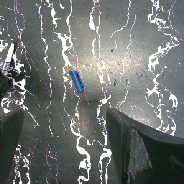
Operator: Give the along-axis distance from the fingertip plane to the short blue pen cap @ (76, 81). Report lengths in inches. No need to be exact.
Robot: 4 inches
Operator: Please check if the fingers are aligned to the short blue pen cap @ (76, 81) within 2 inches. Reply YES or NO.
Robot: NO
